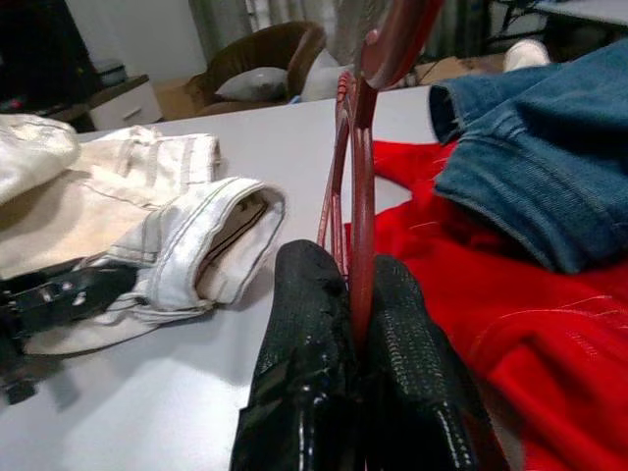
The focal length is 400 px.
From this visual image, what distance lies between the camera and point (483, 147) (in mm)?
184

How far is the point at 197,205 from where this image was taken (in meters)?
0.235

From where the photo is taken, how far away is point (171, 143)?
479 mm

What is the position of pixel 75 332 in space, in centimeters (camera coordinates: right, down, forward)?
(-14.4, 5.9, 23.8)

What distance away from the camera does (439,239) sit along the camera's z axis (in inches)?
8.41

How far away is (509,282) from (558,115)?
0.284 ft

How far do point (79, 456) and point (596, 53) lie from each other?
365mm

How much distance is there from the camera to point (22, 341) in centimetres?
21.3

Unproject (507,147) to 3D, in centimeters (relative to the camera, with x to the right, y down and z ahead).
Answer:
(8.7, -3.9, 17.8)

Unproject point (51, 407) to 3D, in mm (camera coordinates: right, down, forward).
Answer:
(-146, 97, 221)

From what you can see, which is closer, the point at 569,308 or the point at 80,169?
the point at 569,308

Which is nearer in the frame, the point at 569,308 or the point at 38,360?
the point at 569,308

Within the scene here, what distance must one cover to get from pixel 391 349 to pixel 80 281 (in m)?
0.218

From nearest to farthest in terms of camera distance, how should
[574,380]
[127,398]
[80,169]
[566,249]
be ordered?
[574,380]
[566,249]
[127,398]
[80,169]

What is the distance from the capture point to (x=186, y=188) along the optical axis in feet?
1.365

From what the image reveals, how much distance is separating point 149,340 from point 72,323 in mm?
45

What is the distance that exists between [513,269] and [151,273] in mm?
191

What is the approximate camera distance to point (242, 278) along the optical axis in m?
0.226

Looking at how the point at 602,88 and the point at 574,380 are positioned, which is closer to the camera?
the point at 574,380

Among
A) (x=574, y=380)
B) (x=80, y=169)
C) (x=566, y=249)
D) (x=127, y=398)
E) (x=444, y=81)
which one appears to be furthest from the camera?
(x=80, y=169)

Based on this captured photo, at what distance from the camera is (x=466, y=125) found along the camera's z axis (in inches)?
11.47

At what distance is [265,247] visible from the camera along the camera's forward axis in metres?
0.235

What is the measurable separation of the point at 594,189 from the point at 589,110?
5.0 centimetres
